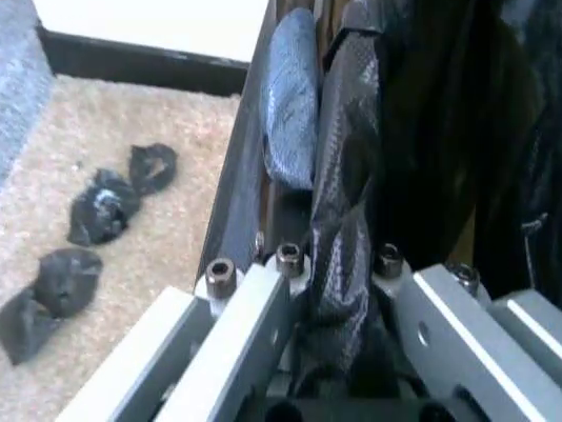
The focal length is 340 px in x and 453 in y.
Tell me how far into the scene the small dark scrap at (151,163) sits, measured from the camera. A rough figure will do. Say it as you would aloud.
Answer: four hundred fifty-two millimetres
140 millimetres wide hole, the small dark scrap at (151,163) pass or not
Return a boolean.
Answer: true
